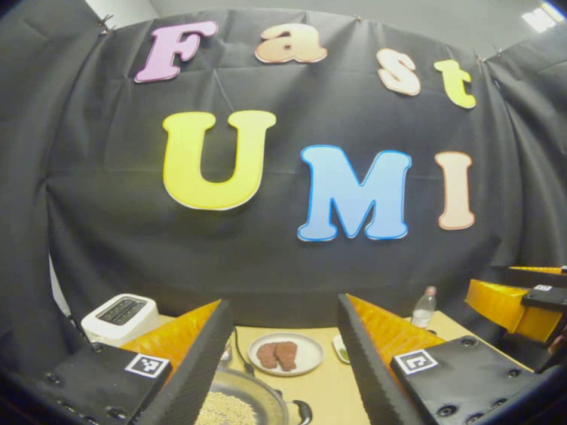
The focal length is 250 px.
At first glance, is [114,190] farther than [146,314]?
Yes

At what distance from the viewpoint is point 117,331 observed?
0.383 metres

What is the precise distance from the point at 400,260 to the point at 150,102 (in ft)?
3.432

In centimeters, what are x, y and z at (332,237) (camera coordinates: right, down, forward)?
(14.8, 8.8, 72.2)

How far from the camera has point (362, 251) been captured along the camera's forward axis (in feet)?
2.385

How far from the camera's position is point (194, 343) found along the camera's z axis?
0.286ft

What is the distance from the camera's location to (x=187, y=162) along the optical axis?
2.195 ft

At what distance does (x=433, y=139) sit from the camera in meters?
0.701

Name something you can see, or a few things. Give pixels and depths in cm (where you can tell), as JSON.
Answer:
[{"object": "small bottle", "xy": [424, 306], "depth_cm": 56.9}, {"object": "white toaster", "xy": [122, 313], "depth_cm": 45.8}, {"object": "round metal pot", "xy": [239, 415]}, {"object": "thin dark rod", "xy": [249, 368], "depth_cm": 48.9}, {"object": "wooden table", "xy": [333, 404]}, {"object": "small dark side handle", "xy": [304, 413]}]

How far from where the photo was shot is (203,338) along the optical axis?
0.093 m

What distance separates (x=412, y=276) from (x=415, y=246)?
0.408 feet

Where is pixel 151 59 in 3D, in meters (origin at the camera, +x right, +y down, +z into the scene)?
(-0.505, -0.655, 0.634)

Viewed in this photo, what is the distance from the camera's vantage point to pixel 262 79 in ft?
2.197

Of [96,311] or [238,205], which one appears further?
[238,205]

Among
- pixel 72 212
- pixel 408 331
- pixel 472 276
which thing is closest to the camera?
pixel 408 331

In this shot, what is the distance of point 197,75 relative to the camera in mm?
653

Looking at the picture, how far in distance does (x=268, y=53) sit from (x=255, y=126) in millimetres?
352

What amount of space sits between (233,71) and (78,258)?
977 millimetres
